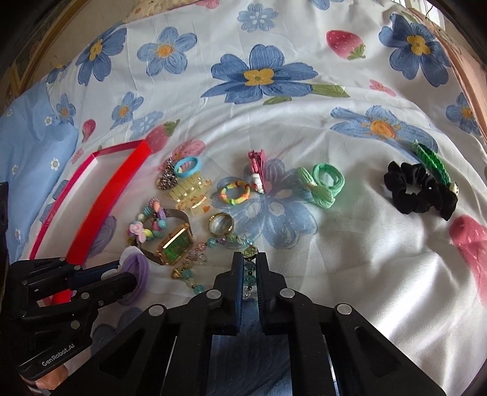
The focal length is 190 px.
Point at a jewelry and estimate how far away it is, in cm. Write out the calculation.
Pixel: (244, 197)
Edge pixels: (221, 198), (250, 188)
Size in pixels = sqrt((250 - 221)**2 + (198 - 188)**2) = 31 px
Real size ~ 3.0 cm
Distance from the camera = focal length * real size / size in pixels = 190 * 3.0 / 31 = 18.4 cm
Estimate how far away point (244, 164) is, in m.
0.208
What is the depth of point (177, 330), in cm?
6.3
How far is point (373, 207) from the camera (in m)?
0.129
